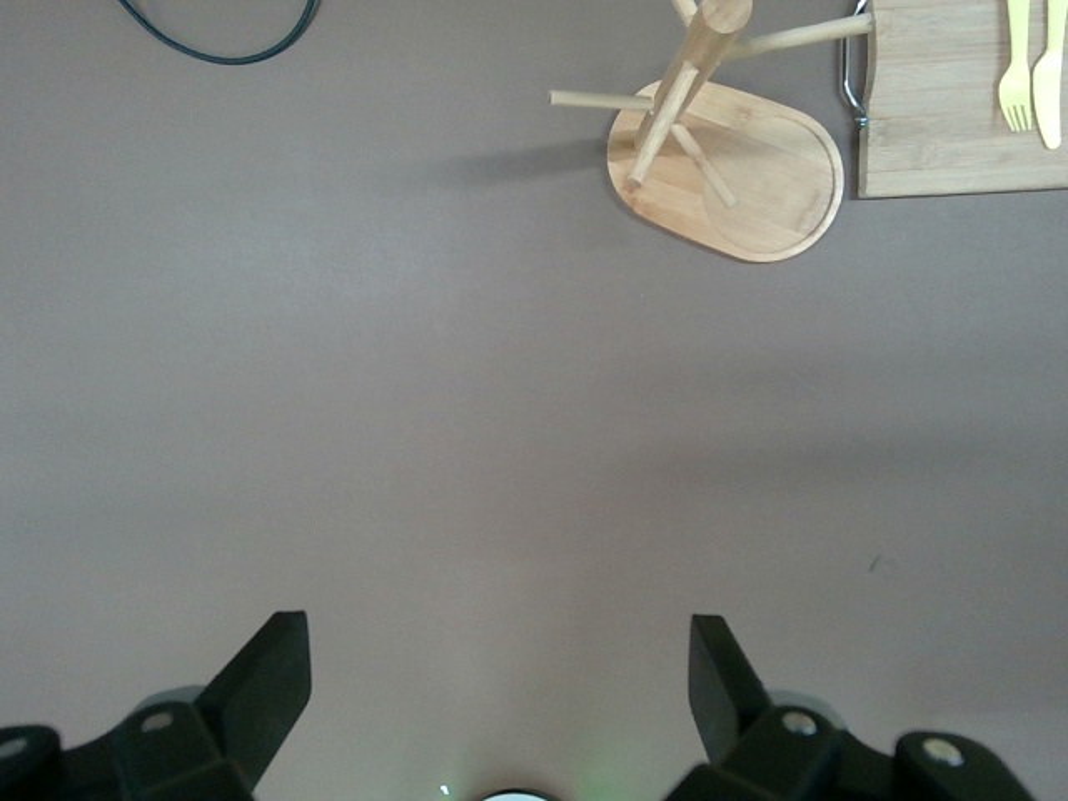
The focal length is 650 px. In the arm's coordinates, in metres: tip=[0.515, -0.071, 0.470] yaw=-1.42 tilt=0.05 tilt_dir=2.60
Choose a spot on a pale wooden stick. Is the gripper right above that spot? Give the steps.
Pale wooden stick: pixel (685, 137)
Where the gripper would land: (546, 408)
Gap right in the picture: about 0.109 m
Gap up in the picture: about 0.216 m
Picture right, in the arm's axes = (cos(yaw), sin(yaw)) = (cos(-1.42), sin(-1.42)) = (0.150, -0.989)
Picture up, in the arm's axes = (-sin(yaw), cos(yaw)) = (0.989, 0.150)
Move = gap right * picture right + gap up * picture up = 0.109 * (0.150, -0.989) + 0.216 * (0.989, 0.150) = (0.230, -0.075) m
New position = tip + move = (0.515, -0.071) + (0.230, -0.075) = (0.745, -0.146) m
Length of the move = sqrt(0.230^2 + (-0.075)^2) = 0.242 m
Lined up (within 0.02 m)? 0.242 >= 0.02, so no
